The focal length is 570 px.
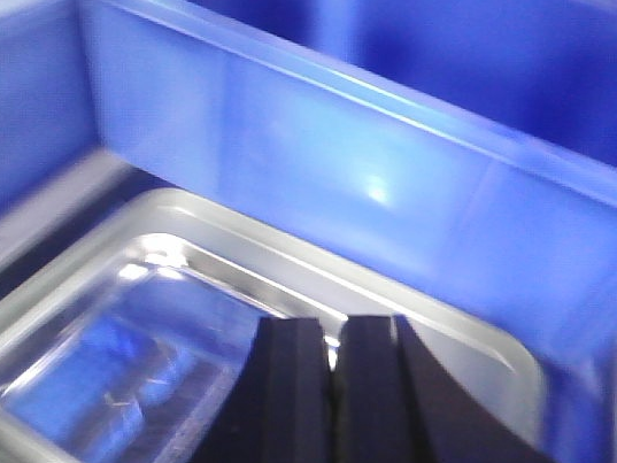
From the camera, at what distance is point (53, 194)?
0.452 metres

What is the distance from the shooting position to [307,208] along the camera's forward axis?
0.429 m

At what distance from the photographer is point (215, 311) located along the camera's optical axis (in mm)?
413

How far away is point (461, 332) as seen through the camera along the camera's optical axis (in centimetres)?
41.7

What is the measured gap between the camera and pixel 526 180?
0.339m

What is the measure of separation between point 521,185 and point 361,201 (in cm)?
11.0

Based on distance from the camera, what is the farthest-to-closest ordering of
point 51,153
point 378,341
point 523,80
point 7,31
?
point 523,80 → point 51,153 → point 7,31 → point 378,341

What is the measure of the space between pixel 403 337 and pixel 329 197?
31.3 cm

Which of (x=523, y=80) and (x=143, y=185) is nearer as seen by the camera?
(x=143, y=185)

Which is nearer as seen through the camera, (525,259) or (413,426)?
(413,426)

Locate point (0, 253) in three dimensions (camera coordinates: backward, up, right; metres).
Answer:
(-0.406, -0.015, -0.214)

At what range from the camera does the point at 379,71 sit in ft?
2.151

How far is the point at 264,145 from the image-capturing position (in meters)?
0.408

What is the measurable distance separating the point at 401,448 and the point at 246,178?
36.6 cm

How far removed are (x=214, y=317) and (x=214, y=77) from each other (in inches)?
6.59

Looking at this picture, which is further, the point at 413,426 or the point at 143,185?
the point at 143,185

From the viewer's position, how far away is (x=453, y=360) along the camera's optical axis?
409 mm

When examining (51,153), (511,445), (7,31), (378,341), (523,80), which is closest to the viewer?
(511,445)

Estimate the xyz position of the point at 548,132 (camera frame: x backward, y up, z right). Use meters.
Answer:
(-0.618, 0.109, 0.264)

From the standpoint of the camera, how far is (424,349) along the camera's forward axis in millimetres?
102

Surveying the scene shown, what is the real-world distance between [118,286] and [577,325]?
1.054ft

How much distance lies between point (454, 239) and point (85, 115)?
30.3 centimetres

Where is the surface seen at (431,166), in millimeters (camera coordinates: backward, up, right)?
(-360, 42, 79)
